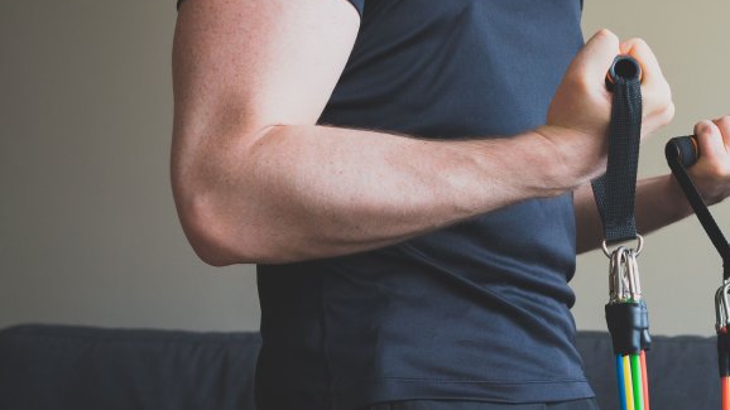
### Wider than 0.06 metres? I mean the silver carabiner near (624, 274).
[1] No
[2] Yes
1

